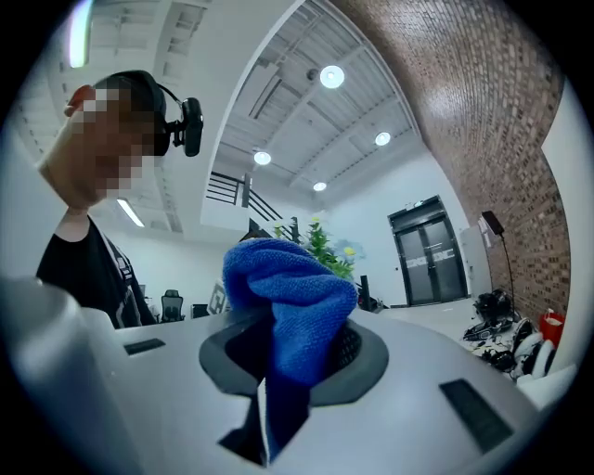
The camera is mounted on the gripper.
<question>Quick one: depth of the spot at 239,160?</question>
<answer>16.9 ft.</answer>
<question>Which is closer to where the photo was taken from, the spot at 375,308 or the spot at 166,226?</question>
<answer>The spot at 166,226.</answer>
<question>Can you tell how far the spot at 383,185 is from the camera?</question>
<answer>15.8 ft.</answer>
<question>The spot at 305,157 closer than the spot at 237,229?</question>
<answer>No.</answer>
